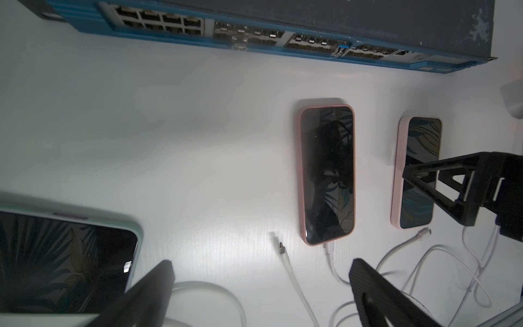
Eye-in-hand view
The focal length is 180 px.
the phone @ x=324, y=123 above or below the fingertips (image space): above
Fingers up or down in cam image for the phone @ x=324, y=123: up
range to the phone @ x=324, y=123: 201 mm
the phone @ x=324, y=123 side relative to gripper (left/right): right
